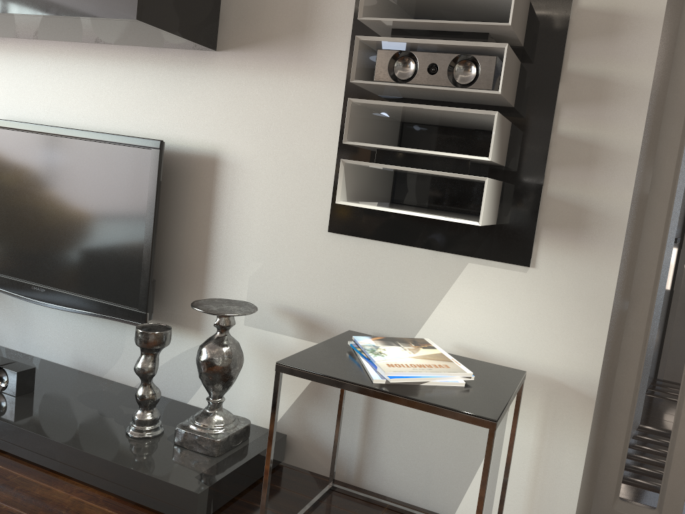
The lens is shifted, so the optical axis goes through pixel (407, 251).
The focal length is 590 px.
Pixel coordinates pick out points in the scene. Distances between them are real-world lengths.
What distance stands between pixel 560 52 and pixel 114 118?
1.73 metres

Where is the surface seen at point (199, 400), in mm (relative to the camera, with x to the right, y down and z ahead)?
(-810, 580, 2286)

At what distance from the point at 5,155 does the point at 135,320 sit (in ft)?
2.97

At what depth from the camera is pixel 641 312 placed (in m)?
1.98

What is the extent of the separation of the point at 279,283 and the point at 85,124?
1088 millimetres

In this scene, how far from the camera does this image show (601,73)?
67.4 inches

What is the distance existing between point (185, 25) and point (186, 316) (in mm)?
1062

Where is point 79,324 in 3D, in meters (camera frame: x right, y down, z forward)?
(-1.38, 0.31, 2.47)

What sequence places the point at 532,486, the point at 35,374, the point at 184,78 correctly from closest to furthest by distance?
the point at 532,486 → the point at 184,78 → the point at 35,374

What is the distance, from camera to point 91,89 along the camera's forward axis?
2.37 metres

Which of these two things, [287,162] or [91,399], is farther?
[91,399]

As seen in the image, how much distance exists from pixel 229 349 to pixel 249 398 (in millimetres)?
341

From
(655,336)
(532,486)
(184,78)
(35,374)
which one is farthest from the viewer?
(35,374)

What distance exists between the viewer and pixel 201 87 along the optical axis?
2.19m

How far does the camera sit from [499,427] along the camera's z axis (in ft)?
6.18

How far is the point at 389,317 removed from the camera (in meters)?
1.99

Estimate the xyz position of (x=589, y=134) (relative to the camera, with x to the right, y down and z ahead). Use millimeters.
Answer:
(536, -345, 1736)

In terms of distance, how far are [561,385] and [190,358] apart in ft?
4.60

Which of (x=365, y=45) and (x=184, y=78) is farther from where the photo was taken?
(x=184, y=78)

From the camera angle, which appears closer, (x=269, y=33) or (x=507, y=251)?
(x=507, y=251)

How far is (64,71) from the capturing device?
2.41 meters

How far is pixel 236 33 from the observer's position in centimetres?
212

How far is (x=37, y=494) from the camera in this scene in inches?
70.1
